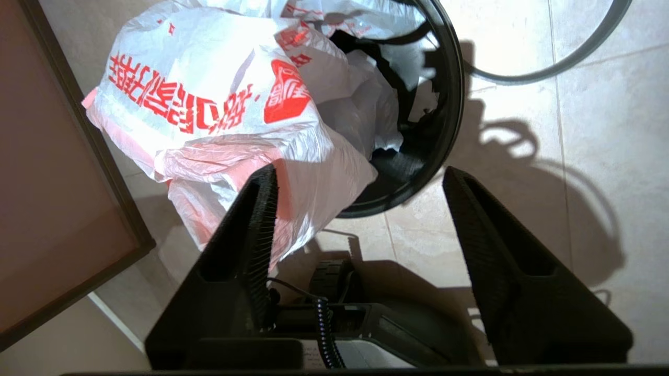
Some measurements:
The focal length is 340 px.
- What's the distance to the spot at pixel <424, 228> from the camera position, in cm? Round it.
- 64 cm
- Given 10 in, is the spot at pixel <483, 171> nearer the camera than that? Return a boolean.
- False
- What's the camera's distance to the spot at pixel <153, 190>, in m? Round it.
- 0.81 m
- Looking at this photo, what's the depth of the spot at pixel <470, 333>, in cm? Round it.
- 69 cm
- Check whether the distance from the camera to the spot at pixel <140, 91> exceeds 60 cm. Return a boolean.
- False
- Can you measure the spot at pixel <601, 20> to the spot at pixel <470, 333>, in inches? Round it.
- 23 in
